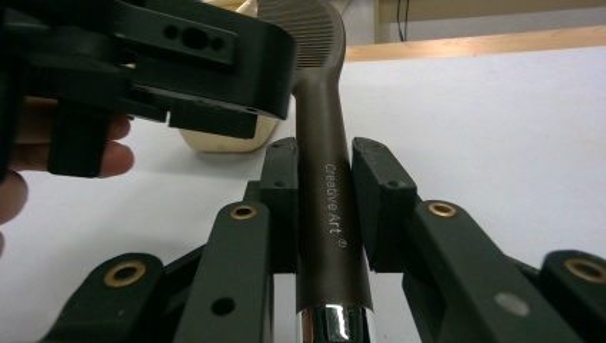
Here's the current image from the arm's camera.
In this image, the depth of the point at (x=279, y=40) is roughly 3 inches.
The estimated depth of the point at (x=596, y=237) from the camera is 6 inches.
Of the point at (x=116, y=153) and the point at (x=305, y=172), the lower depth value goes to the point at (x=305, y=172).
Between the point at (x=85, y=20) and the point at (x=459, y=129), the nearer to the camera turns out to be the point at (x=85, y=20).
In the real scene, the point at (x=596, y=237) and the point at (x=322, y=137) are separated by 7 inches, point to point.
